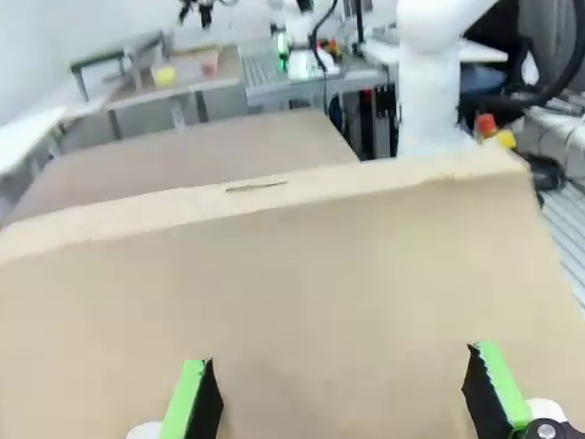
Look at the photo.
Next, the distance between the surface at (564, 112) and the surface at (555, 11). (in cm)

It comes to 242 cm.

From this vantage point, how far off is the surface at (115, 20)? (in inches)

It's roughly 110 in from the lens.

